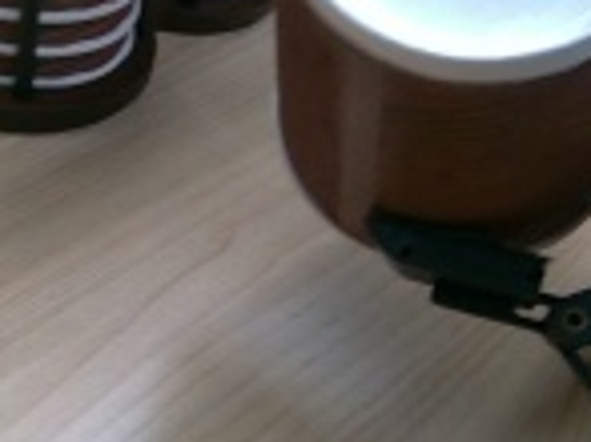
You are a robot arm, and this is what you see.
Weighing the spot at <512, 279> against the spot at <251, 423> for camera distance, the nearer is the spot at <512, 279>.
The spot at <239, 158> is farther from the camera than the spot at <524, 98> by 175 mm.
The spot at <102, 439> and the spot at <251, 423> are 41 mm apart.
